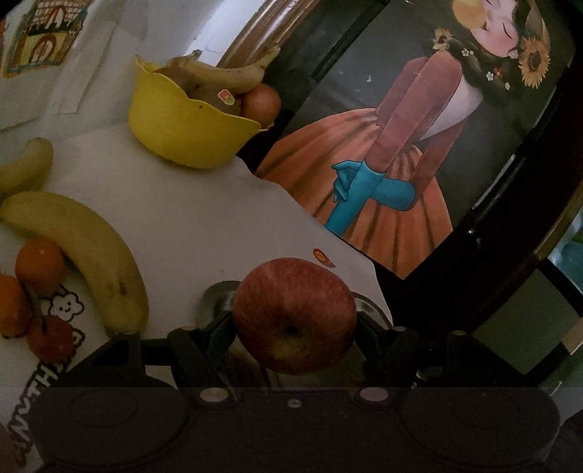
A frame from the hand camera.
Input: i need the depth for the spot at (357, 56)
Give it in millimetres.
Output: 538
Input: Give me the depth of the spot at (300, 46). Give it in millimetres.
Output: 533
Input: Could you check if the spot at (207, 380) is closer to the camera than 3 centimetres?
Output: No
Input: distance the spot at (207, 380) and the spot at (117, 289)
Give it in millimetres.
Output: 92
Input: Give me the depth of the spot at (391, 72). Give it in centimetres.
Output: 55.5
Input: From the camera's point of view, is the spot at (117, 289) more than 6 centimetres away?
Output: Yes
